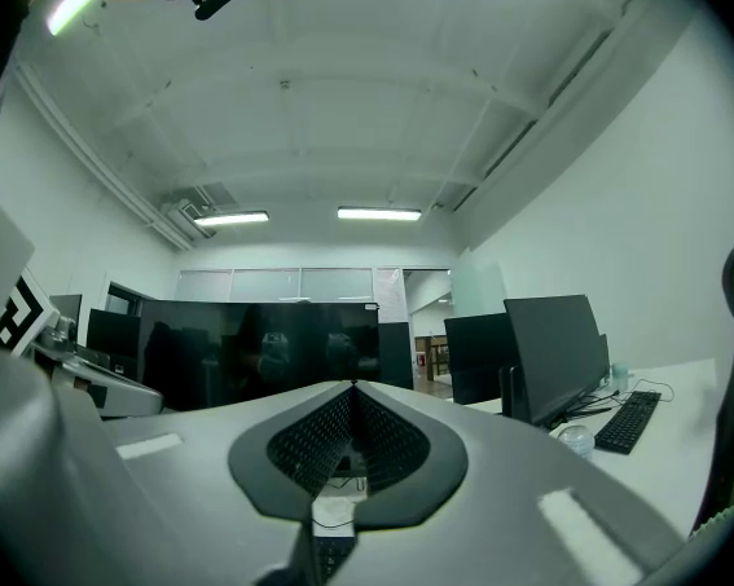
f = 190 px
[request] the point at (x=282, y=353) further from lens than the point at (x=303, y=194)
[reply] No
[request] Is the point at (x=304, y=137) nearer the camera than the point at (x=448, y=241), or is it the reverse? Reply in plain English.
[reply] The nearer one is the point at (x=304, y=137).
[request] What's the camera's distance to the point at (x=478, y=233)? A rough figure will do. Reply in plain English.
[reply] Somewhere near 296 cm.
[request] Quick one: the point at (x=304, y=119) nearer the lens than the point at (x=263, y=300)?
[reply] Yes
